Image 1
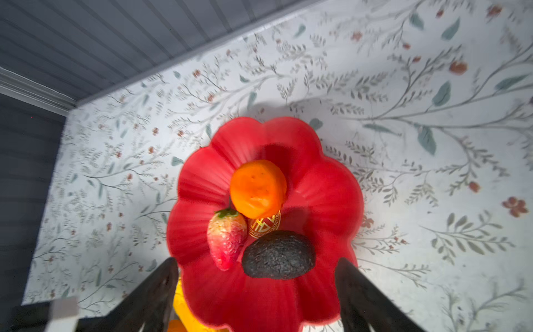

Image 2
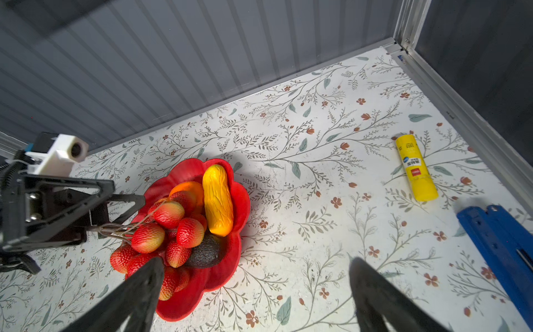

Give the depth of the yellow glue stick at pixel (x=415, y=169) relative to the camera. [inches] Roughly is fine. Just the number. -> 11
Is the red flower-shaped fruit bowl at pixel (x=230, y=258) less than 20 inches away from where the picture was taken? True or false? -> True.
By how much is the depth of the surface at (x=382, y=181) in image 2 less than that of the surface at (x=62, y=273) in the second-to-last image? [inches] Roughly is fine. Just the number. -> 5
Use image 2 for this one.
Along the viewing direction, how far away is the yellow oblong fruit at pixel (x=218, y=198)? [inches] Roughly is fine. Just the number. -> 13
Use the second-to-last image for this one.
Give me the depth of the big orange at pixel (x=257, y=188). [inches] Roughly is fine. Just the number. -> 8
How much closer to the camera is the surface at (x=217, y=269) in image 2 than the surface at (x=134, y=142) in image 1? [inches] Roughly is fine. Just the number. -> 5
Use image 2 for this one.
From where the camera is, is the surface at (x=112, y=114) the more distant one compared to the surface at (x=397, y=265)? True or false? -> True.
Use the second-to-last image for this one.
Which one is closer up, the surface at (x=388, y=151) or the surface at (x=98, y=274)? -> surface at (x=388, y=151)
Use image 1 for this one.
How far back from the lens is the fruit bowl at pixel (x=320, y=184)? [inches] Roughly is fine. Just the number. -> 9
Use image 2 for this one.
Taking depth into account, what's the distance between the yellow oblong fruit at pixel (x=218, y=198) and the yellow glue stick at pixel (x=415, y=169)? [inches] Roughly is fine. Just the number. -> 12
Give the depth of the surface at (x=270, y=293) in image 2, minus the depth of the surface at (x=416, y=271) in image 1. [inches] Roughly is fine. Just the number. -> 3
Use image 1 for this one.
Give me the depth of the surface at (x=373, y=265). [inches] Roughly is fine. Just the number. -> 8
